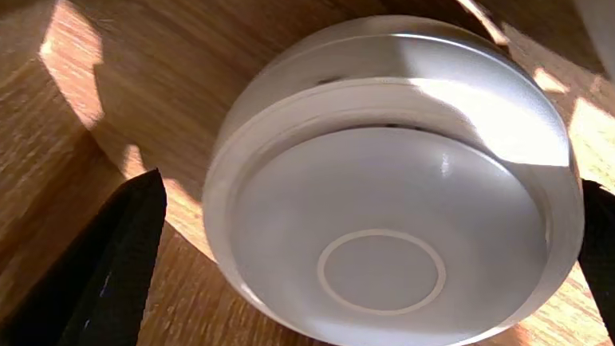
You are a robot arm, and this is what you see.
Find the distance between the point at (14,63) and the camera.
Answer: Around 155 millimeters.
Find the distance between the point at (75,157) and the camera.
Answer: Around 176 millimeters.
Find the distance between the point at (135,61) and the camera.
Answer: Around 162 millimeters.
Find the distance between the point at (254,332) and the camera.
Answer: Around 217 millimeters.
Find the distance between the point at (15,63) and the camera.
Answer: Around 156 millimeters.
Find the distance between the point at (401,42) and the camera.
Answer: Around 105 millimeters.
